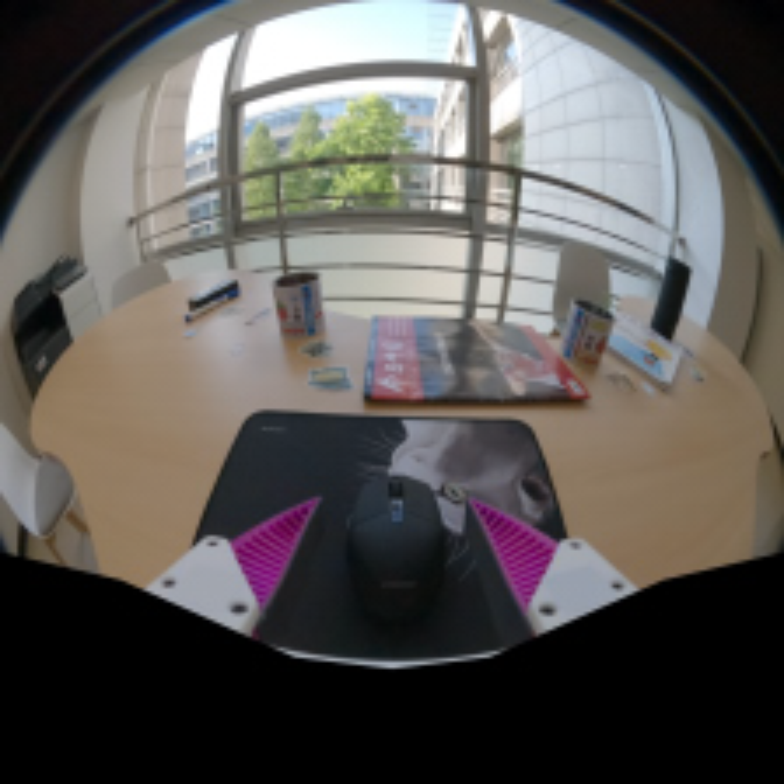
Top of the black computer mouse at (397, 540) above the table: 47 mm.
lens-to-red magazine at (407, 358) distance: 387 mm.
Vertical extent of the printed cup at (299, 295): 81 mm.
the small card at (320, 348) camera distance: 416 mm.
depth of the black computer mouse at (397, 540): 159 mm.
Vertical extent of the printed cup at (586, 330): 83 mm.
